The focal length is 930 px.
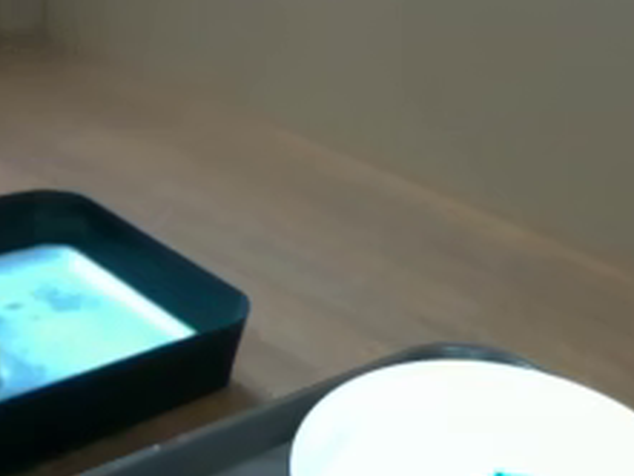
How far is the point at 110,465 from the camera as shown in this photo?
392 millimetres

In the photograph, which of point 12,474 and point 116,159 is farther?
point 116,159

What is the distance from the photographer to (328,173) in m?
0.78

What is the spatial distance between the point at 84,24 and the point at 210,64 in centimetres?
19.9

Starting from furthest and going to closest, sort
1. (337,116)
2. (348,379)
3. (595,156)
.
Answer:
(337,116) > (595,156) > (348,379)

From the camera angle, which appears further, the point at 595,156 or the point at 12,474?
the point at 595,156

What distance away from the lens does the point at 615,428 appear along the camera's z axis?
0.43m

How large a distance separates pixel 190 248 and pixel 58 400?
0.744 feet

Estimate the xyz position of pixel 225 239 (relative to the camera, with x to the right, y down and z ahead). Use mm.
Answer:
(-58, 1, 631)

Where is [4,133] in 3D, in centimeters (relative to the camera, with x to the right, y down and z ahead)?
(-24.0, -8.1, 76.6)

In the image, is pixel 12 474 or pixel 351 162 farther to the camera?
pixel 351 162

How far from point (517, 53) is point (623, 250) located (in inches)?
6.65

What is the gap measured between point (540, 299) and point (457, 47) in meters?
0.23

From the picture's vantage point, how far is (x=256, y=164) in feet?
2.52

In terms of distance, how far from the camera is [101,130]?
80.3 cm

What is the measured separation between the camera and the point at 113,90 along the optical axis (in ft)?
2.99

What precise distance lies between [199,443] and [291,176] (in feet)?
1.23

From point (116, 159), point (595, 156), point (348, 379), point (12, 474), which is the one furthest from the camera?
point (116, 159)

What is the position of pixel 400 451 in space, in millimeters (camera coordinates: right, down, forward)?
(39, 97, 420)

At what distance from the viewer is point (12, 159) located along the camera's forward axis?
0.72 m

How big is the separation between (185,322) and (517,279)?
0.24 metres

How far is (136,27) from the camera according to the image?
0.99m

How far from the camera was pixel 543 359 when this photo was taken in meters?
0.53
